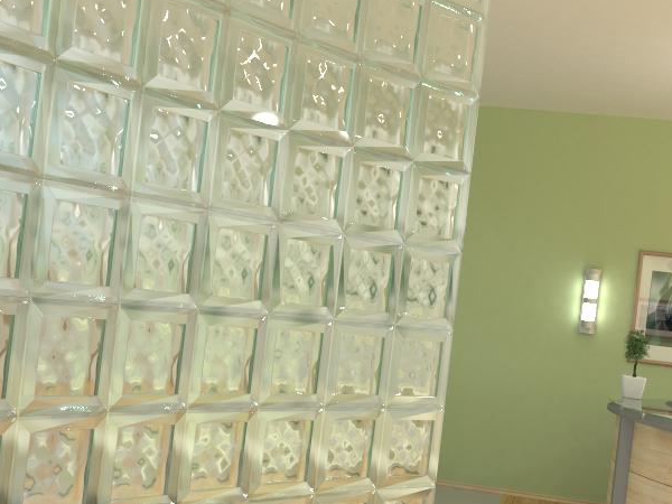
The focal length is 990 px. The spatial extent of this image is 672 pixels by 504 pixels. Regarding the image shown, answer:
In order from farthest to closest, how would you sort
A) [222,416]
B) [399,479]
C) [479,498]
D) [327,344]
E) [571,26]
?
[479,498]
[571,26]
[399,479]
[327,344]
[222,416]

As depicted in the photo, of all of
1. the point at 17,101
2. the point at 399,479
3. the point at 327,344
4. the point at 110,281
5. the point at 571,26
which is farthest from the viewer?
the point at 571,26

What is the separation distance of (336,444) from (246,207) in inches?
24.1

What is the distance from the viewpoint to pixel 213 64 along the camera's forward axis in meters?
1.99

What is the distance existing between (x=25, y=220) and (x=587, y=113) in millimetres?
7856

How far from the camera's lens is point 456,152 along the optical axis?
98.5 inches

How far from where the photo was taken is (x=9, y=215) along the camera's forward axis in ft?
5.38

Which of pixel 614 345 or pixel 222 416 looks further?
pixel 614 345

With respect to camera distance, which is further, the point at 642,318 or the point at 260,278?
the point at 642,318

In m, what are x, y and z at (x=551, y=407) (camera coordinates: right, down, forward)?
(1.94, 1.40, 8.82)

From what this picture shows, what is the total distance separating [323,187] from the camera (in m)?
2.23

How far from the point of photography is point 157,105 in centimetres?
188

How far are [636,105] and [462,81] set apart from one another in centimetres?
631

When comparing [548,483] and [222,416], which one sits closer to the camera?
[222,416]

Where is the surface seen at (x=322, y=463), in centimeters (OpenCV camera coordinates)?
(-3, 49, 226)

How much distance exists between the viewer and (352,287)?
2307 mm

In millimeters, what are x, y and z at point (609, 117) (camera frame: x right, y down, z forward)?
(2451, -1206, 8878)

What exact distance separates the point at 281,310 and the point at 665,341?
7197 millimetres

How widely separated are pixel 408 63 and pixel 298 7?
35cm

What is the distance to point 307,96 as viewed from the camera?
219 centimetres

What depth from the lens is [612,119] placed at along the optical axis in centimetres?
888

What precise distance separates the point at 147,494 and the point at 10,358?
1.42 ft

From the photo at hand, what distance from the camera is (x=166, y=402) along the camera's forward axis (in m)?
1.94
